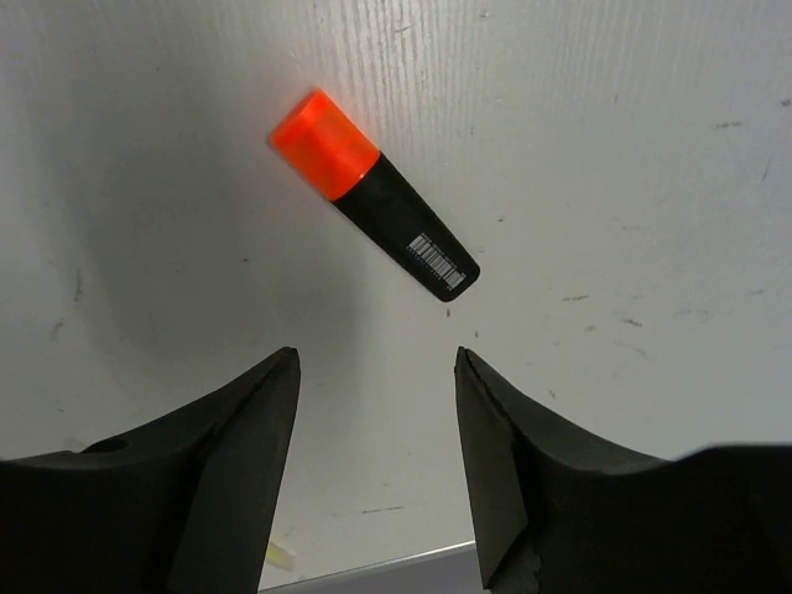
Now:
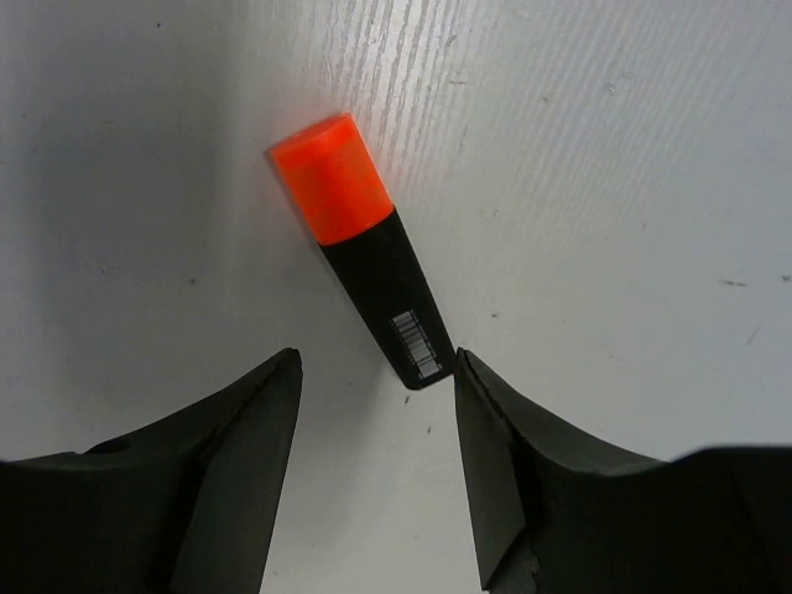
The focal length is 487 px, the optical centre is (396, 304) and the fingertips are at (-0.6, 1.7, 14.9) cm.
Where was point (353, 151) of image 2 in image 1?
[331, 117]
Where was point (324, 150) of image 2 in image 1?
[308, 123]
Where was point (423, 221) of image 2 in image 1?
[411, 157]
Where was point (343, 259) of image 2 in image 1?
[350, 207]
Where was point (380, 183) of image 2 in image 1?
[363, 137]
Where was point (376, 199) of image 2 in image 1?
[362, 151]
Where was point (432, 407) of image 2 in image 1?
[474, 314]
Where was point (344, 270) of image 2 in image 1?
[355, 215]
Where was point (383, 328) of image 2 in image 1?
[403, 255]
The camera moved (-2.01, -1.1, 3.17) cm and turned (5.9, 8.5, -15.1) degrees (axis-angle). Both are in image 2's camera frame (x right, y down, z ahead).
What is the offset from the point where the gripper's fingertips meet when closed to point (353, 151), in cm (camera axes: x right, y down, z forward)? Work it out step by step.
Match in image 1: (331, 117)
Lens distortion: small
Corrected for the turn = (331, 117) rotated by (-5.9, -8.5, 15.1) degrees = (305, 149)
Disparity in x = 305 - 353 = -48 px
Pixels from centre = 305 - 396 = -91 px
Depth = (focal length * move right - pixels from centre * move ahead) / disparity = (487 * (-2.01) - (-91) * 3.17) / (-48) = (-978.87 - (-288.47)) / (-48) = -690.4 / (-48) = 14.4 cm
Right of the camera = (x - centre x) * depth / focal length = (353 - 396) * 14.4 / 487 = -1.3 cm
Down from the camera = (y - centre y) * depth / focal length = (151 - 304) * 14.4 / 487 = -4.5 cm
Offset = (right, down, depth) - fingertips = (-1.3, -4.5, 14.4) - (-0.6, 1.7, 14.9) = (-0.7, -6.2, -0.5) cm
Between the fingers? no
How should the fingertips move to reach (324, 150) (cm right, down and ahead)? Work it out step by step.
Match in image 1: (308, 123)
Lens distortion: small
Corrected for the turn = (308, 123) rotated by (-5.9, -8.5, 15.1) degrees = (280, 147)
Disparity in x = 280 - 324 = -44 px
Pixels from centre = 280 - 396 = -116 px
Depth = (focal length * move right - pixels from centre * move ahead) / disparity = (487 * (-2.01) - (-116) * 3.17) / (-44) = (-978.87 - (-367.72)) / (-44) = -611.15 / (-44) = 13.9 cm
Right of the camera = (x - centre x) * depth / focal length = (324 - 396) * 13.9 / 487 = -2.1 cm
Down from the camera = (y - centre y) * depth / focal length = (150 - 304) * 13.9 / 487 = -4.4 cm
Offset = (right, down, depth) - fingertips = (-2.1, -4.4, 13.9) - (-0.6, 1.7, 14.9) = (-1.5, -6.1, -1.0) cm
Between the fingers? no
